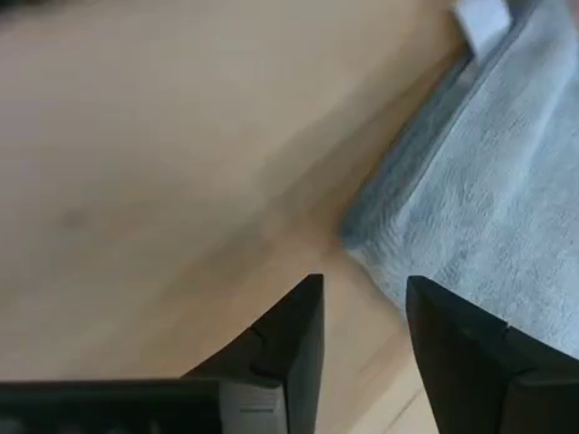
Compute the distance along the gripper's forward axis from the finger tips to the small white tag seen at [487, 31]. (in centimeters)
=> 6.8 centimeters.
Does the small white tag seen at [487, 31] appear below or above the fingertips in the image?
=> Above.
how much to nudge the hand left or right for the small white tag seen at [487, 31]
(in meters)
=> 0.044 meters right.
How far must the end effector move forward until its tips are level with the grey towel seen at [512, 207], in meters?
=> 0.052 meters.
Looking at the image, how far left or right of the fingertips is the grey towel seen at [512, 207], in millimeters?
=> 56 millimeters right.
